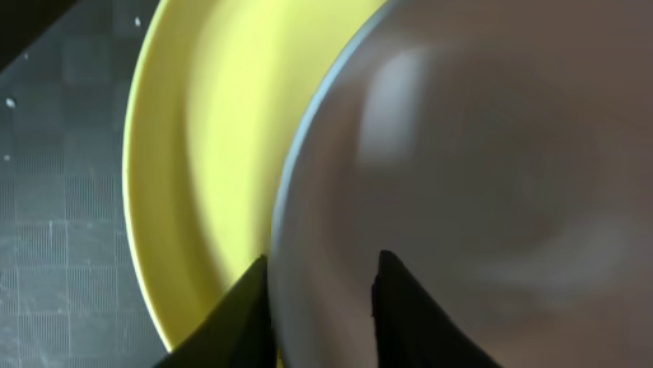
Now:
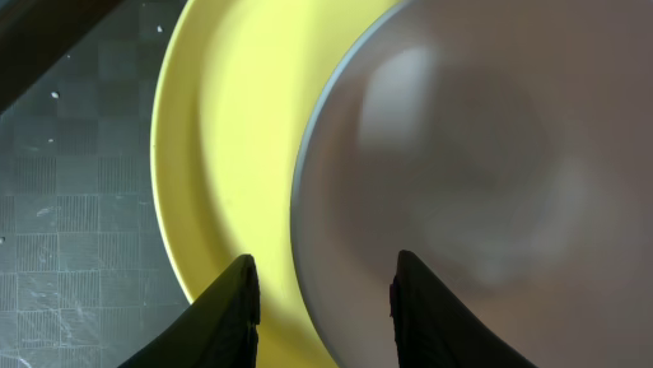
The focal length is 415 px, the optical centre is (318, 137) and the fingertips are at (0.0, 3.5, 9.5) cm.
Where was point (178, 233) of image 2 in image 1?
[159, 273]
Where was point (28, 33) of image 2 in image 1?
out of view
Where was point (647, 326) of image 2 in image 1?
out of view
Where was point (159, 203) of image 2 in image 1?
[133, 235]
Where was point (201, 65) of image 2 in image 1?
[187, 70]
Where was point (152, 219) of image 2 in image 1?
[128, 253]
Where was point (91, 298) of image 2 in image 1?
[57, 345]
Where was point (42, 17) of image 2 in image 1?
out of view
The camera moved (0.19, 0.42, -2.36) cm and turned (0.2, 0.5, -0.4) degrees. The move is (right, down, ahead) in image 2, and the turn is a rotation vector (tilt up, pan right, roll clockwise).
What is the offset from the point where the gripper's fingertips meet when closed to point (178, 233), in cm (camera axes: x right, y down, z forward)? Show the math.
Same point in image 1: (159, 273)
Lens distortion: small
With the camera's turn undone = (159, 273) rotated by (-0.2, -0.5, 0.4) degrees = (154, 274)
Disparity in y = 274 − 233 = 41 px
Pixels from centre = 274 − 137 = 137 px
Depth = (focal length × move down − pixels from centre × move ahead) ÷ disparity = (415 × 0.42 − 137 × (-2.36)) ÷ 41 = (174.3 − (-323.32)) ÷ 41 = 497.62 ÷ 41 = 12.1 cm
Right of the camera = (x − centre x) × depth ÷ focal length = (178 − 318) × 12.1 ÷ 415 = -4.1 cm
Down from the camera = (y − centre y) × depth ÷ focal length = (233 − 137) × 12.1 ÷ 415 = 2.8 cm
Offset = (right, down, depth) − fingertips = (-4.1, 2.8, 12.1) − (0.0, 3.5, 9.5) = (-4.1, -0.7, 2.6) cm
Between the fingers? no
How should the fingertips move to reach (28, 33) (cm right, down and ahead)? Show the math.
Same point in image 1: out of view, so can't triangulate
Depth by eye ≈ 12.3 cm
Right of the camera = (x − centre x) × depth ÷ focal length = (28 − 318) × 12.3 ÷ 415 = -8.6 cm
Down from the camera = (y − centre y) × depth ÷ focal length = (33 − 137) × 12.3 ÷ 415 = -3.1 cm
Offset = (right, down, depth) − fingertips = (-8.6, -3.1, 12.3) − (0.0, 3.5, 9.5) = (-8.6, -6.6, 2.8) cm
Between the fingers? no
